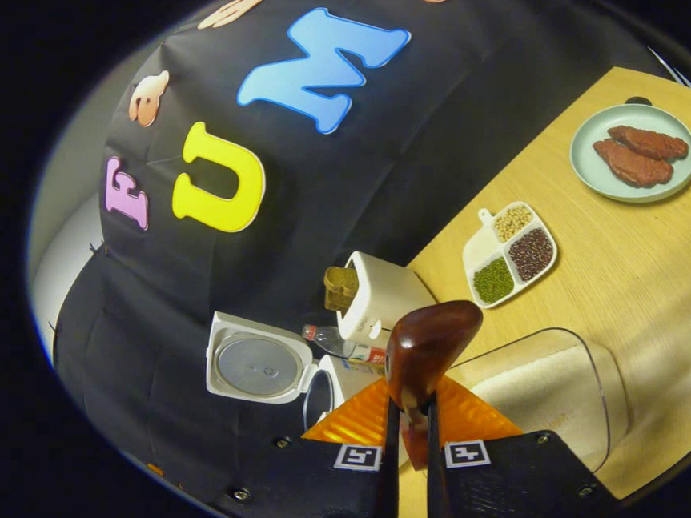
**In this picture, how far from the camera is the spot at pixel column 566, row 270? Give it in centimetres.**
23.1

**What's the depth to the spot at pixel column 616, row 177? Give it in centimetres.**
17.0

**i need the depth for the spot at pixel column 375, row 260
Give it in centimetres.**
51.9

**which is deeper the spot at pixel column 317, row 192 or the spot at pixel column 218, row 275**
spot at pixel column 218, row 275

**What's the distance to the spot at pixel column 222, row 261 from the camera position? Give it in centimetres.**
76.1

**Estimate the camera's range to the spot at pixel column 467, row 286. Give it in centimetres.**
41.4

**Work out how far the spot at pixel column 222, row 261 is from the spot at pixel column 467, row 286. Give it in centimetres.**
70.1

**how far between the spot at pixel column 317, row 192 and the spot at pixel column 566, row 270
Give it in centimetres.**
54.2

